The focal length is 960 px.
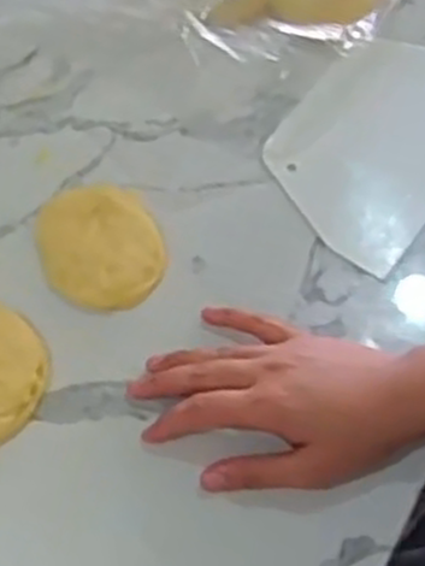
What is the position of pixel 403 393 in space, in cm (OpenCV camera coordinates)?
(10.3, 5.9, 51.5)

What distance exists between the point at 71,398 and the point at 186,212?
137 millimetres

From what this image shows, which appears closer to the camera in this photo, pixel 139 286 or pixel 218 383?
pixel 218 383

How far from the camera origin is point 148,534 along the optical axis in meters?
0.545

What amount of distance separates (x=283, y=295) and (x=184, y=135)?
13.4cm

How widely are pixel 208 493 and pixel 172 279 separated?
0.133 meters

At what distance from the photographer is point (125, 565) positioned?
0.541m

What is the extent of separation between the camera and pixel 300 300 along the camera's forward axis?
1.943ft

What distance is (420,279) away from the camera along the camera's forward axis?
0.586 meters

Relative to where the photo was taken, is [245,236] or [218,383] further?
[245,236]

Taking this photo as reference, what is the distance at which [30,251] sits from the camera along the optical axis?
0.618 m

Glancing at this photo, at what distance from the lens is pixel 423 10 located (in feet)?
2.247

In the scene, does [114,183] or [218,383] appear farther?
[114,183]

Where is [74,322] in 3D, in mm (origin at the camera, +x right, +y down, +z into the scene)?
(-83, 23, 594)

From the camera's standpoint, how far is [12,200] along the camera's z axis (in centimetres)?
63.4

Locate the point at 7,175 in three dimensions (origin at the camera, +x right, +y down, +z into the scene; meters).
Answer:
(-0.134, -0.072, 0.642)

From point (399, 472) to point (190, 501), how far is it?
0.117 m

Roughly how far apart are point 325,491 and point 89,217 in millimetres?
224

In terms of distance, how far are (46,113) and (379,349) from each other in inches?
11.10

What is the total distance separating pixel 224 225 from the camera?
620mm

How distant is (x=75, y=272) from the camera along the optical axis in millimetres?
598
